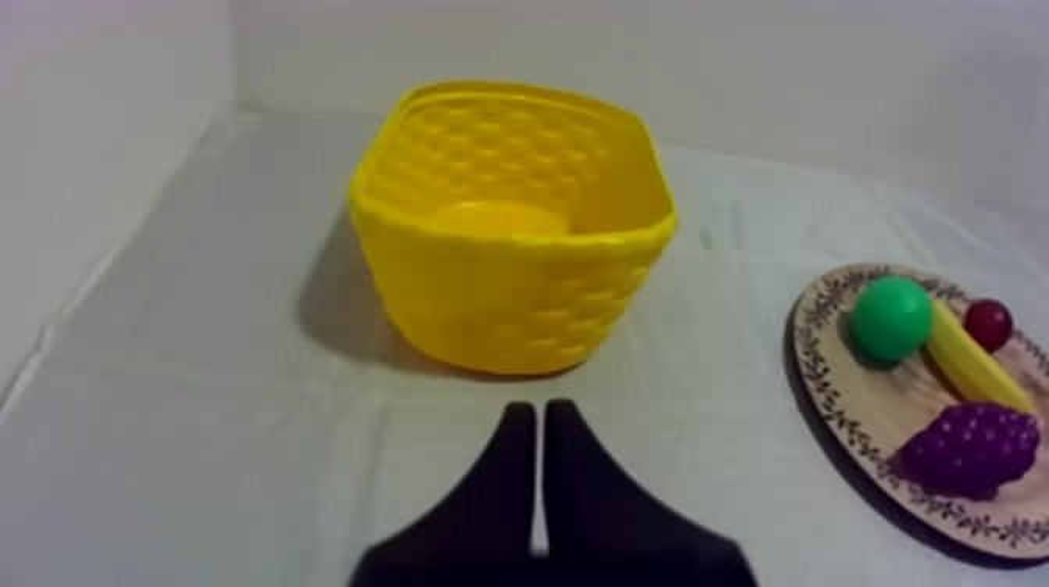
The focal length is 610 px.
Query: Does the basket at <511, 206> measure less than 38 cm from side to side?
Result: yes
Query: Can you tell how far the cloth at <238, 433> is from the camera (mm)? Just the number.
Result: 325
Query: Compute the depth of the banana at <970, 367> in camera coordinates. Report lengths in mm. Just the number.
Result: 383
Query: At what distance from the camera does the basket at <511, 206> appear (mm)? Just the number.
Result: 536
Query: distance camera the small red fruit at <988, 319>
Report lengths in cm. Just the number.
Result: 42.0
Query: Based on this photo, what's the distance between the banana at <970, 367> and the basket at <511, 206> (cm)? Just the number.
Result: 42.1
